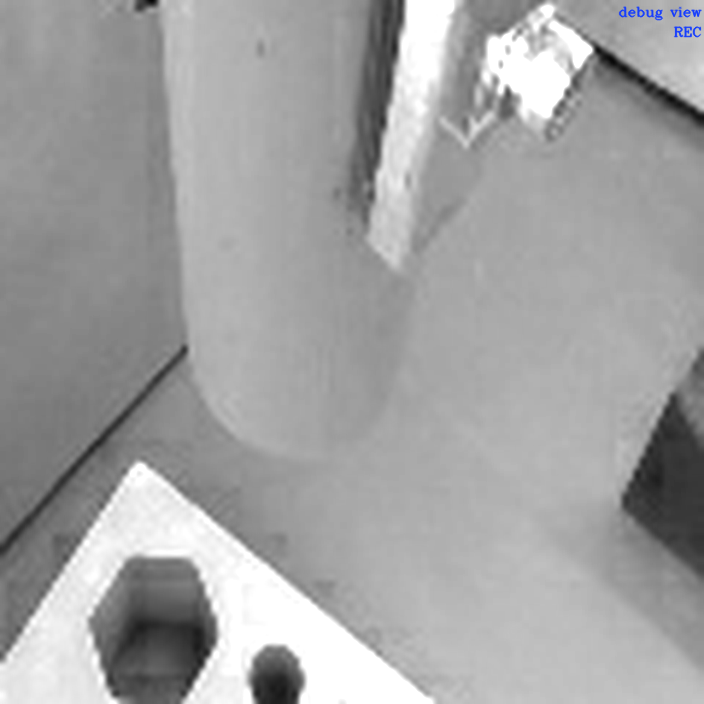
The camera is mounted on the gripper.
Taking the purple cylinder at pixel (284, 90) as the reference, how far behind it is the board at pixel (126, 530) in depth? 26.9 centimetres
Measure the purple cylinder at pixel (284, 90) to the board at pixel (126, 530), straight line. 29.5 centimetres
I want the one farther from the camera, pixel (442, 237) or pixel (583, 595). Pixel (442, 237)
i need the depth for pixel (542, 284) 54.8 centimetres
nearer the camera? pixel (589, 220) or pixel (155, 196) Pixel (155, 196)
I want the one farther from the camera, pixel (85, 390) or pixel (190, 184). Pixel (85, 390)
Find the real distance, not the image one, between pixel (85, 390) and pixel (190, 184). 32.6 centimetres
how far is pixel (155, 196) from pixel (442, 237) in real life 17.5 centimetres
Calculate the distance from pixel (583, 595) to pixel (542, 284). 14.4 centimetres
